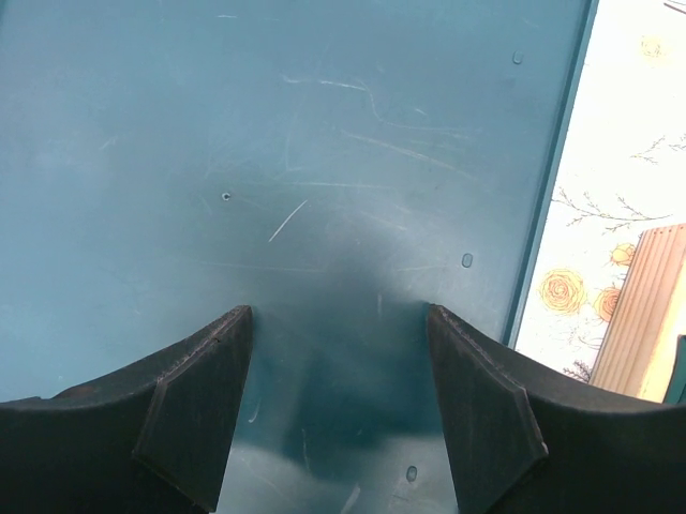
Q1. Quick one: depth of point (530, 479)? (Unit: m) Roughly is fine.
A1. 0.07

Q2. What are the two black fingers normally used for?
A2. Gripping and picking up objects.

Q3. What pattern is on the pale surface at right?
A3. It has orange-yellow flowers and thin dark twigs.

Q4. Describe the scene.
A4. Two black gripper fingers hover over a large, flat blue-green surface with scratches and a few small holes or marks. To the right is a pale surface printed with flowers and twigs, with a ridged, light wood-coloured object and a bit of dark green at the edge.

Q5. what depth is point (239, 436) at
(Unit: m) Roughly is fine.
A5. 0.15

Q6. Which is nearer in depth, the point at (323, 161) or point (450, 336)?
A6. point (450, 336)

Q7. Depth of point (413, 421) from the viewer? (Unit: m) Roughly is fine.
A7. 0.15

